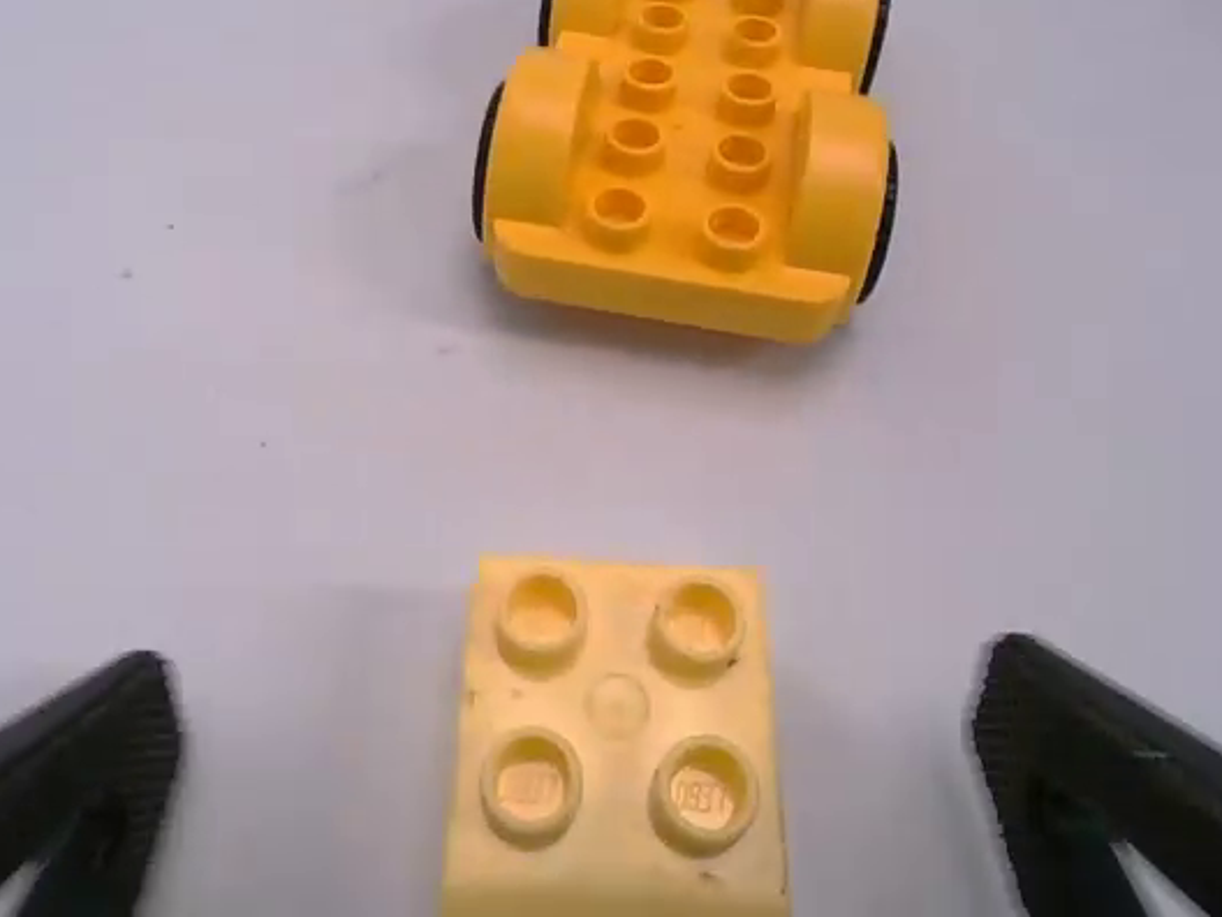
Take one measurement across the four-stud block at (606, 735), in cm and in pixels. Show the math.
True size ≈ 3.1 cm
Endpoints: (457, 735), (774, 735)
Size in pixels = 774 - 457 = 317 px
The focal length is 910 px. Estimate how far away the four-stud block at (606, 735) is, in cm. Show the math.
Depth = focal length · true size / size in pixels = 910 · 3.1 / 317 = 8.9 cm
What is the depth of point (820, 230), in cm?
12.4
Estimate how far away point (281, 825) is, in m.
0.102
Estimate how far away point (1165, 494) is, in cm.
13.3
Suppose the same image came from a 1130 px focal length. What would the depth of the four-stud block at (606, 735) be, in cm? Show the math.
Depth = focal length · true size / size in pixels = 1130 · 3.1 / 317 = 11.1 cm
